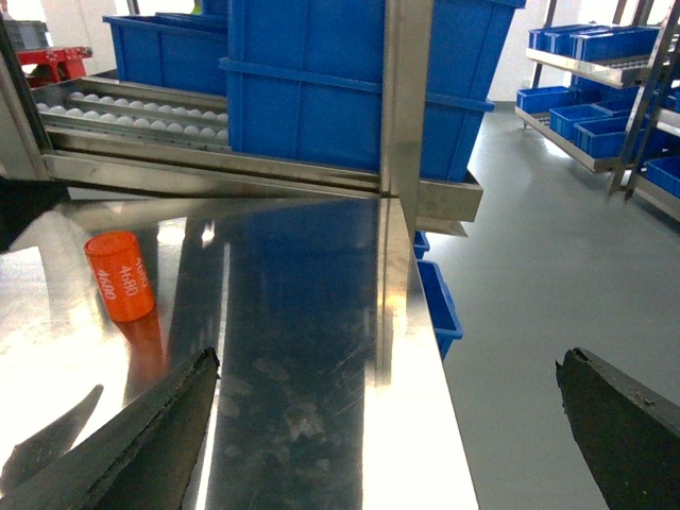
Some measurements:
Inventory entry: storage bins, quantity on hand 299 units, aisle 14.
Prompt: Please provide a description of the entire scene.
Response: A small orange cylindrical object with pale printed characters stands on a shiny metal table, with dark gripper fingers visible at the edges of the view. Behind the table are large blue containers and a metal frame with rollers. On the right, blue bins rest on metal shelving above a plain grey floor.

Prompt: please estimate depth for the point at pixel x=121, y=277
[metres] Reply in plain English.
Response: The depth is 0.417m.

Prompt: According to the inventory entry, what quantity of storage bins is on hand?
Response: 299 units

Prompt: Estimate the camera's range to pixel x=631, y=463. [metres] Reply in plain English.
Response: Around 0.077m.

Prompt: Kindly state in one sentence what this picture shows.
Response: The picture shows an orange cylindrical object standing on a reflective metal table in an indoor area with blue containers and metal shelving.

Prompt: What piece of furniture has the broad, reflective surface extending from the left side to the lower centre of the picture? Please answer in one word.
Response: Table

